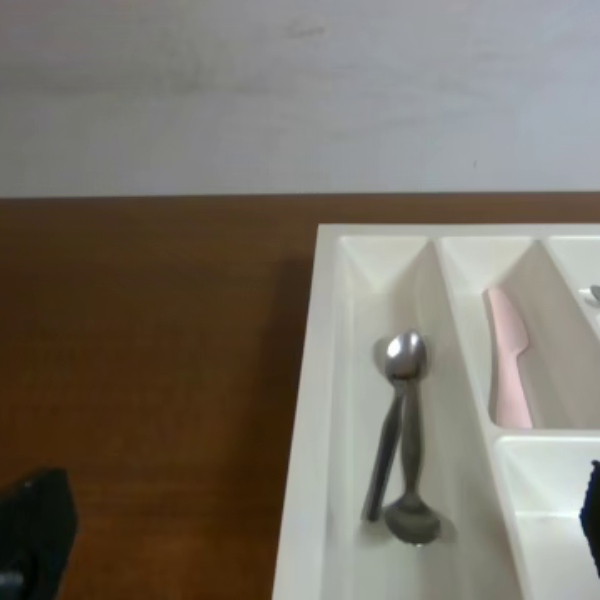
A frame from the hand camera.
the small spoons @ column 410, row 440 left-right offset from the gripper axis - 4.5 centimeters right.
tool tip to the pink knife @ column 514, row 357 along axis - 23.8 centimeters.
forward distance from the gripper tips along the tool axis to the tray @ column 329, row 419 - 14.3 centimeters.
the small spoons @ column 410, row 440 distance along gripper axis - 17.5 centimeters.
